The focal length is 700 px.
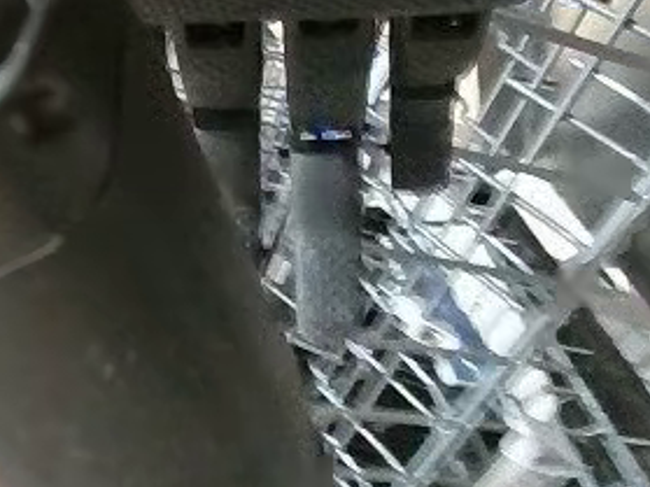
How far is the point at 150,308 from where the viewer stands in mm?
61

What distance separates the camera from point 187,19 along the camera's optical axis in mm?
86

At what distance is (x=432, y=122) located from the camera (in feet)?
0.453

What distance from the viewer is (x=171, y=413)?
0.218ft

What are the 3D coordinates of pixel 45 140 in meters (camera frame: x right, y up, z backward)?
(-0.021, 0.008, -0.051)

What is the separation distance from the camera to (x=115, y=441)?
0.065 meters

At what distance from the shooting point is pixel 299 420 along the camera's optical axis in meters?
0.081

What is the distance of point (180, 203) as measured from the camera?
6.1 centimetres

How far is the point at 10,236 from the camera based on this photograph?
0.053 m

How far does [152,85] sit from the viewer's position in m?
0.059
